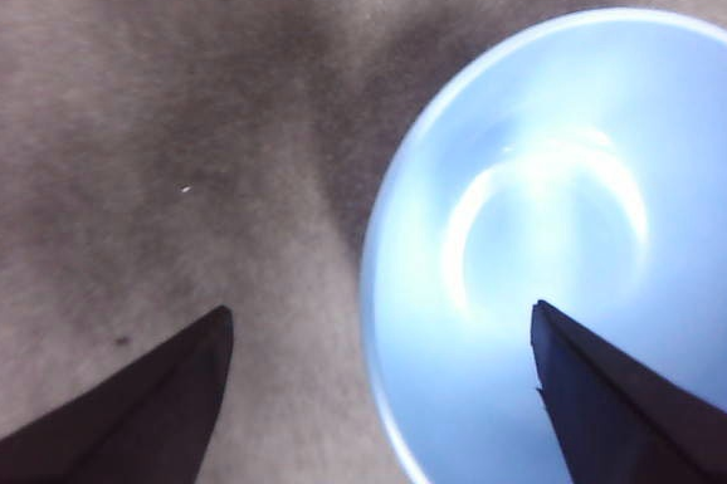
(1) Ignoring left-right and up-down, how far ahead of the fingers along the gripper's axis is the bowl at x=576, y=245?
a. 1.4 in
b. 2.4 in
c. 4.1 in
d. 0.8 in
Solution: b
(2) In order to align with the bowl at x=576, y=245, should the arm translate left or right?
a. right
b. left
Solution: a
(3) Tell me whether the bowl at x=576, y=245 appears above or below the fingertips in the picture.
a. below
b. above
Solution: b
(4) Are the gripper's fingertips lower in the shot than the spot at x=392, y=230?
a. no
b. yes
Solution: b
